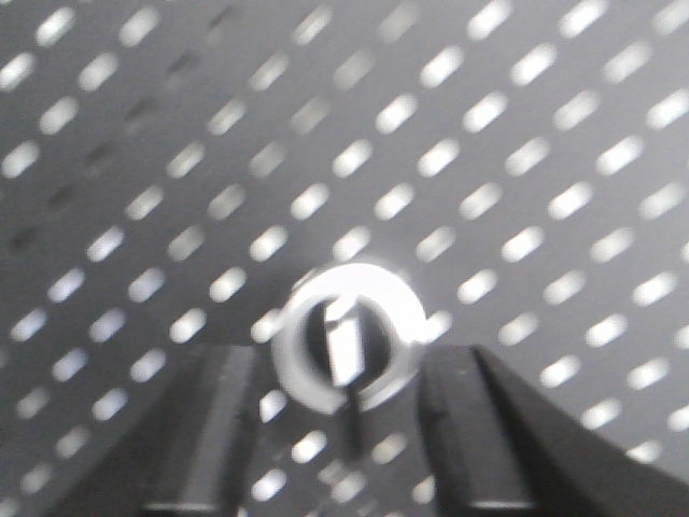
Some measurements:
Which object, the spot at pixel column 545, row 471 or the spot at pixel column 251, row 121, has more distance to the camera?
The spot at pixel column 251, row 121

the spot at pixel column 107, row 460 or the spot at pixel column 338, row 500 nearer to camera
The spot at pixel column 107, row 460

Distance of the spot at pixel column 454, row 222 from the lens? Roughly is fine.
About 158mm

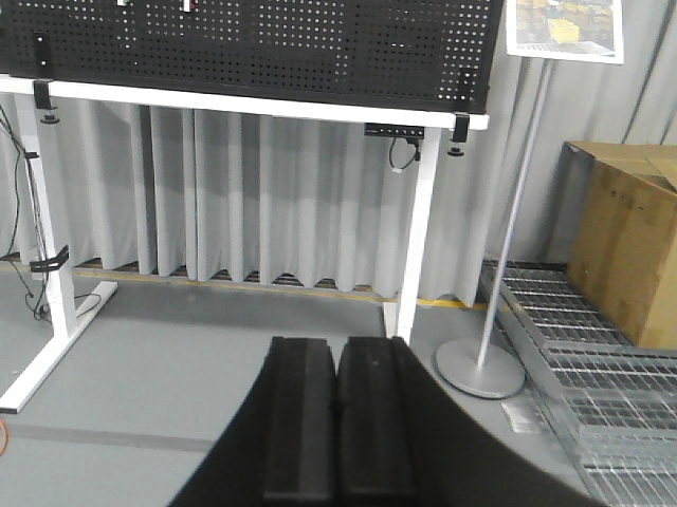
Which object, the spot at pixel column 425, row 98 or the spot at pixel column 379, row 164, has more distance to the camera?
The spot at pixel column 379, row 164

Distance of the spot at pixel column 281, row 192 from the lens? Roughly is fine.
About 1946mm

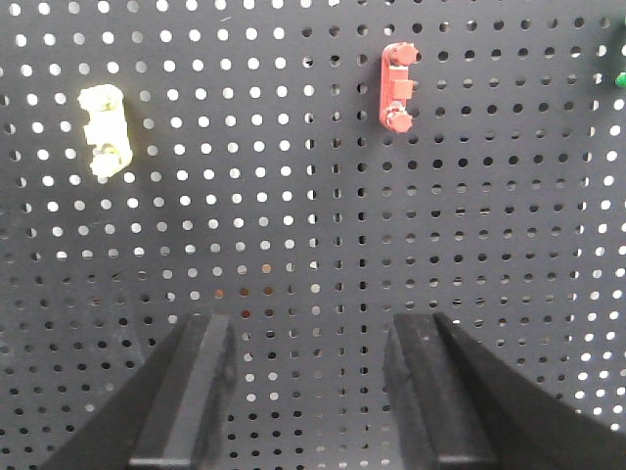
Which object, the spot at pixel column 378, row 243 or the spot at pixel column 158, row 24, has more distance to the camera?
The spot at pixel column 378, row 243

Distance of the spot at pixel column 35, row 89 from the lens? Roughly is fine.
About 286mm

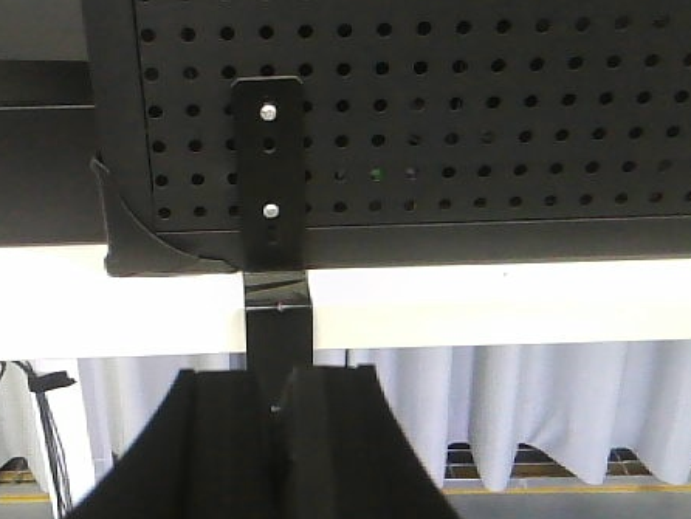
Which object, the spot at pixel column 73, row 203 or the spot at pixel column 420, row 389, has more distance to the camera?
The spot at pixel column 420, row 389

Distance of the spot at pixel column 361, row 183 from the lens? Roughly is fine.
About 343mm

